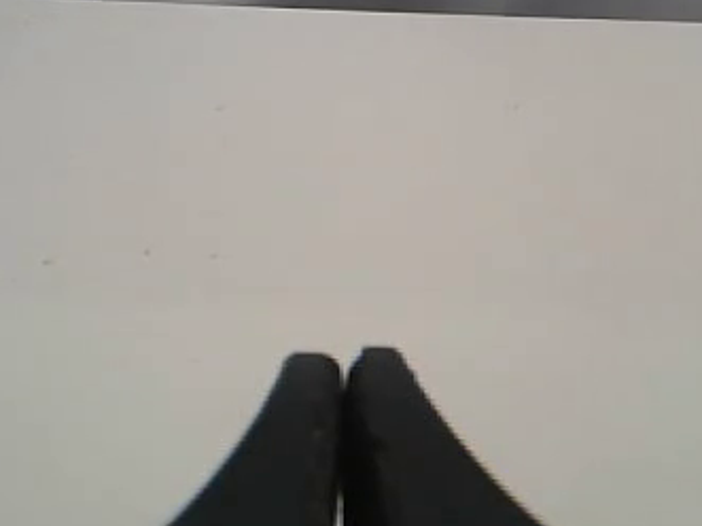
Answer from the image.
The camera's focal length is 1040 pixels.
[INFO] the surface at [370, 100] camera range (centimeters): 57.1
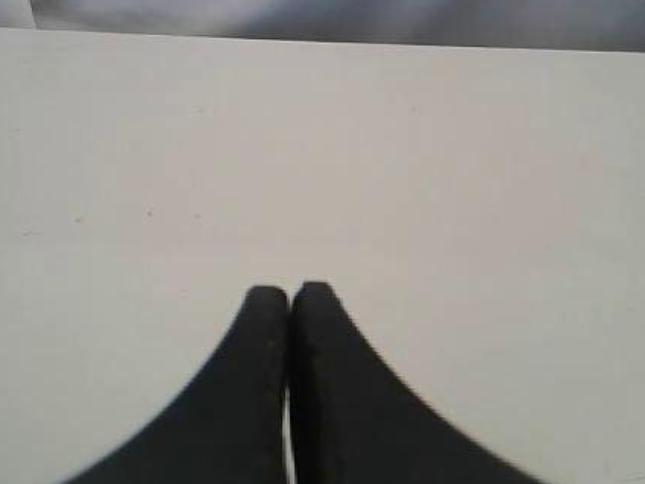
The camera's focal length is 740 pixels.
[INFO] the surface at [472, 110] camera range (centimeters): 57.0
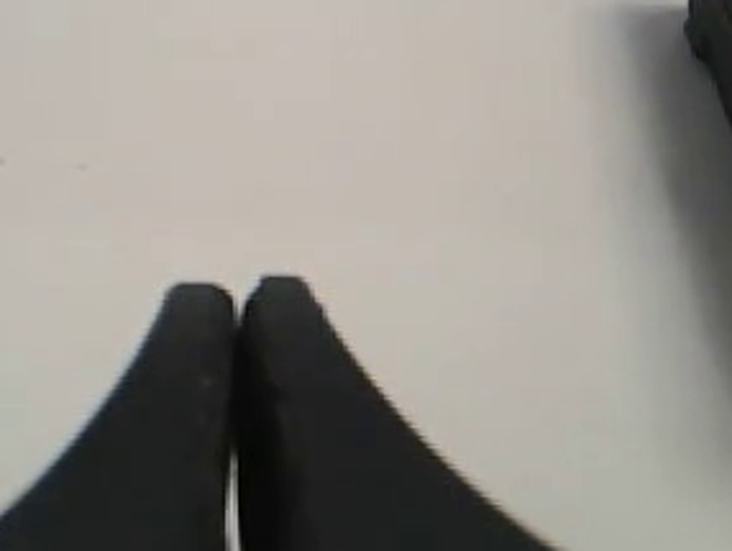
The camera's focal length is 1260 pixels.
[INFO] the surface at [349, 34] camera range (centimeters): 52.6
